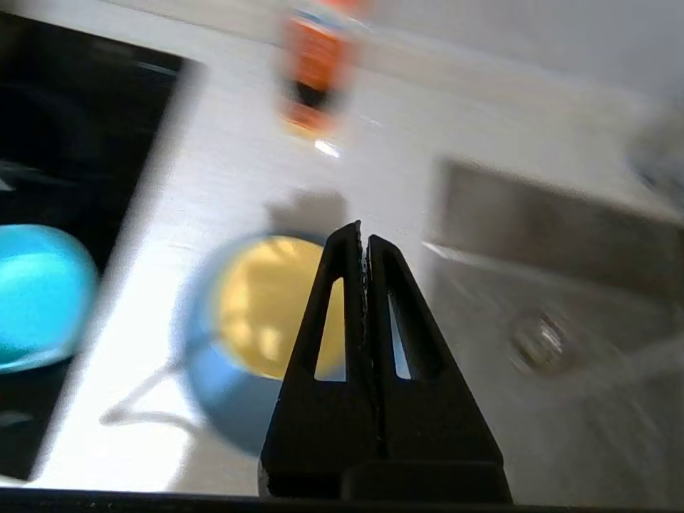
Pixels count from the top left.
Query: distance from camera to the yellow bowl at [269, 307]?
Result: The yellow bowl at [269, 307] appears at a camera distance of 0.408 meters.
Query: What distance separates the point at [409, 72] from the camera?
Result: The camera sees the point at [409, 72] at a depth of 0.540 meters.
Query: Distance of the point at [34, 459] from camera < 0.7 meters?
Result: Yes
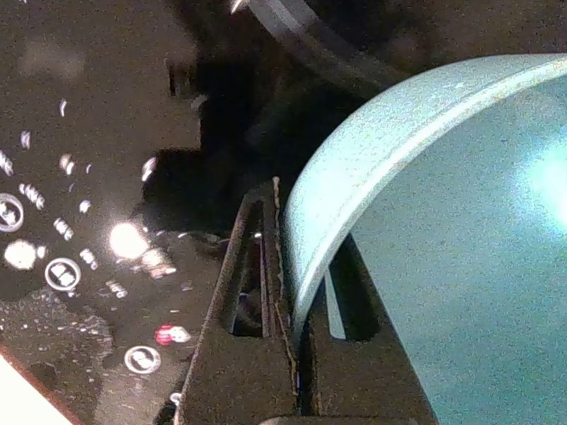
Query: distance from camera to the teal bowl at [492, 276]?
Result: The teal bowl at [492, 276] appears at a camera distance of 0.151 meters.
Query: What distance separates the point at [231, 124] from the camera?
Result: The camera sees the point at [231, 124] at a depth of 0.168 meters.
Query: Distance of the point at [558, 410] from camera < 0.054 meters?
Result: No
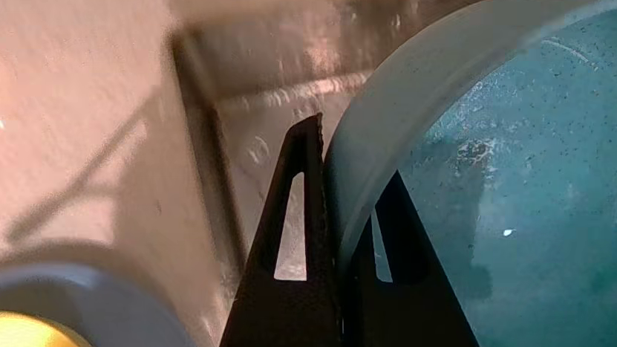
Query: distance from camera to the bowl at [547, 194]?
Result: The bowl at [547, 194] appears at a camera distance of 0.146 meters.
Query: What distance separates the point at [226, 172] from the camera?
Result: The camera sees the point at [226, 172] at a depth of 0.338 meters.
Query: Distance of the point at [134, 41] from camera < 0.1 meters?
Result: No
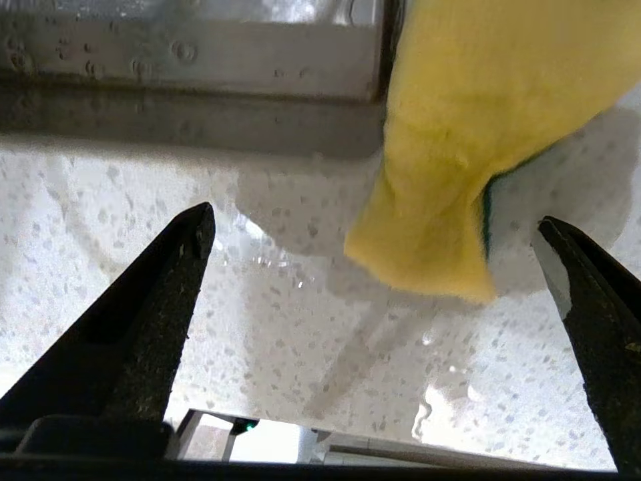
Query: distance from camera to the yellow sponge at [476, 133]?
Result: The yellow sponge at [476, 133] appears at a camera distance of 0.103 meters.
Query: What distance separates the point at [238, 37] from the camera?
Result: The camera sees the point at [238, 37] at a depth of 0.142 meters.
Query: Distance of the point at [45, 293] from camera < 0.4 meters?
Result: Yes
